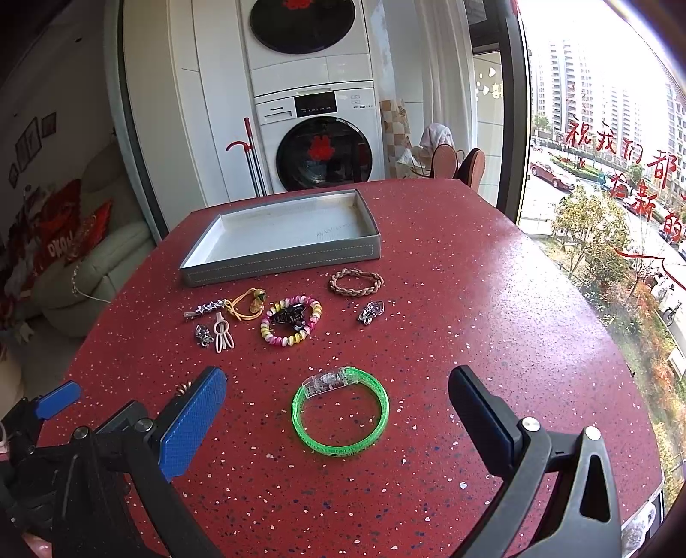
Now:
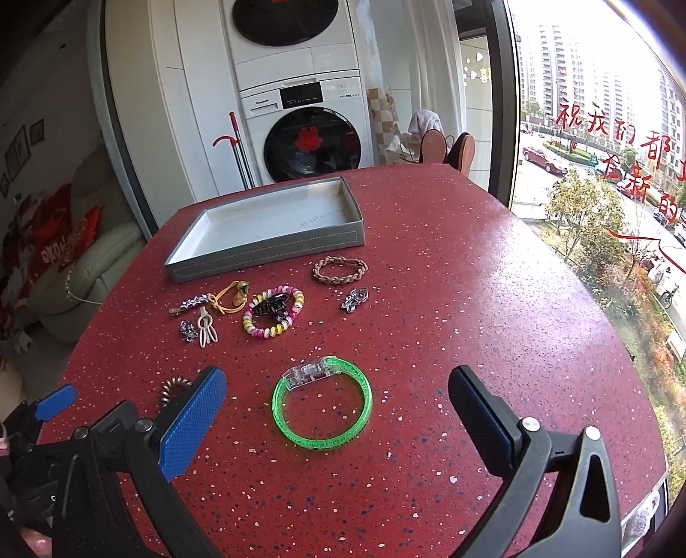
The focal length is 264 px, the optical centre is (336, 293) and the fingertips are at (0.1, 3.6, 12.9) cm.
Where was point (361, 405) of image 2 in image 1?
[377, 414]
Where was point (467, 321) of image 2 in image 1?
[478, 336]
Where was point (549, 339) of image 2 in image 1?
[555, 355]
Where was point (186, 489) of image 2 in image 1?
[199, 492]
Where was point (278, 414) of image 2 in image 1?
[297, 421]
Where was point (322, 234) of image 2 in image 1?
[339, 246]
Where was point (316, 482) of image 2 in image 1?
[333, 487]
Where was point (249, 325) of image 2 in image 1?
[266, 333]
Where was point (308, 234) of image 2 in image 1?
[325, 246]
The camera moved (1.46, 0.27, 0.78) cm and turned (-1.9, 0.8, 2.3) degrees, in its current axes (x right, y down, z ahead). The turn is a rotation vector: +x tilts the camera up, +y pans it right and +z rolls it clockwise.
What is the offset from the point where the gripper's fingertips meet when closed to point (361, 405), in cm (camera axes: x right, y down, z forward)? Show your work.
Match in image 1: (377, 414)
Lens distortion: too large to triangulate
Depth ≈ 18.6 cm
Right of the camera ≈ 1.9 cm
Down from the camera ≈ 8.5 cm
Offset = (right, down, depth) - fingertips = (1.9, 8.5, 18.6) - (0.1, 3.6, 12.9) = (1.8, 4.9, 5.7) cm
Between the fingers? no
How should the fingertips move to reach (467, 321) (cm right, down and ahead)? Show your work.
Match in image 1: (478, 336)
Lens distortion: too large to triangulate
Depth ≈ 22.7 cm
Right of the camera ≈ 12.5 cm
Down from the camera ≈ 2.7 cm
Offset = (right, down, depth) - fingertips = (12.5, 2.7, 22.7) - (0.1, 3.6, 12.9) = (12.4, -0.9, 9.8) cm
Between the fingers? no
